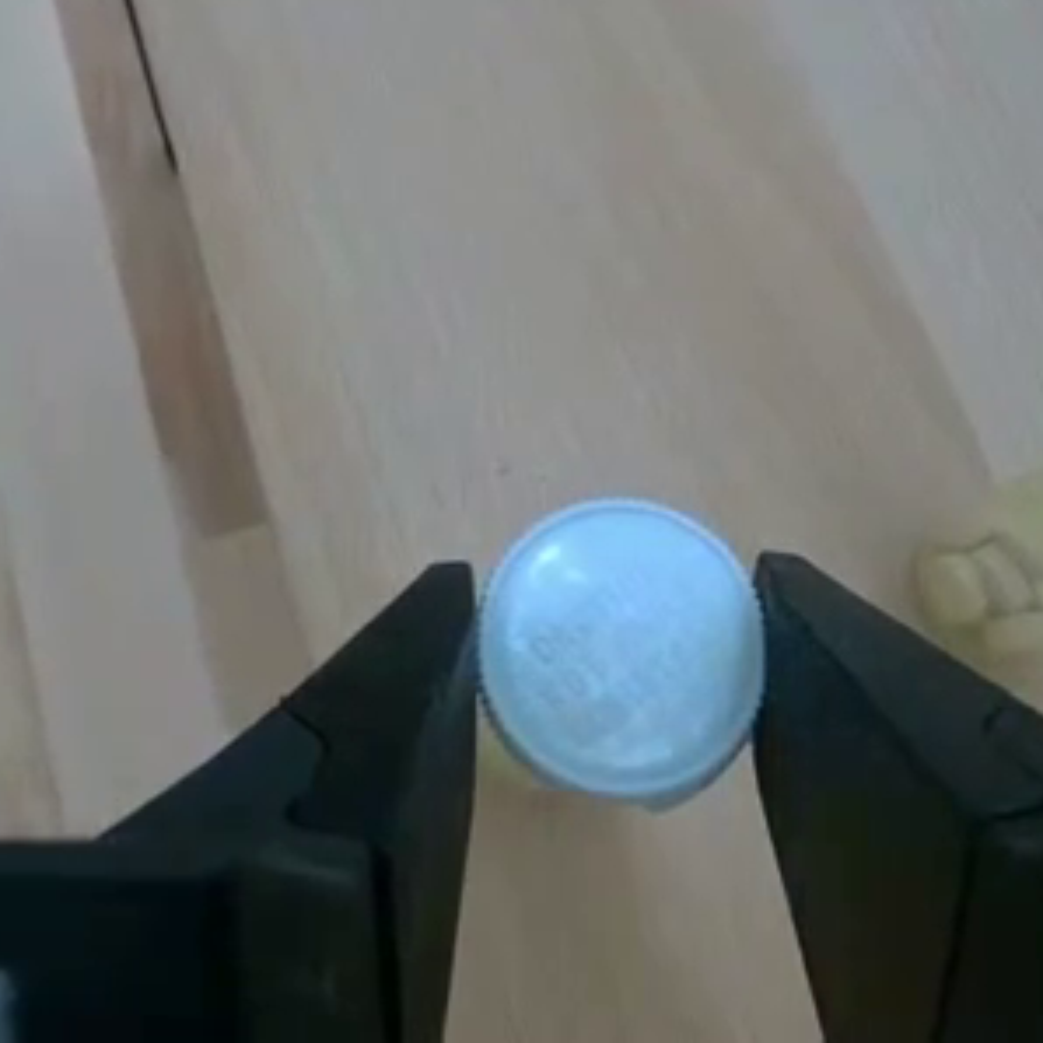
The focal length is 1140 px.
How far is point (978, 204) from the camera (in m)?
0.190
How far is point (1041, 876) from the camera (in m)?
0.057
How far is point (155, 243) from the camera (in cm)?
33.6
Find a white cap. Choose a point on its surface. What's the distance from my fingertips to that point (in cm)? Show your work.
Where the fingertips would meet: at (597, 610), depth: about 10.9 cm
White cap: at (621, 624), depth: about 9.9 cm
Ahead = object depth - fingertip depth = 9.9 - 10.9 = -1.0 cm
Right of the fingertips: about 0.1 cm
Down from the fingertips: about 0.0 cm
Straight-line distance = sqrt(ahead^2 + right^2 + down^2) = sqrt((-1.0)^2 + 0.1^2 + 0.0^2) = 1.0 cm
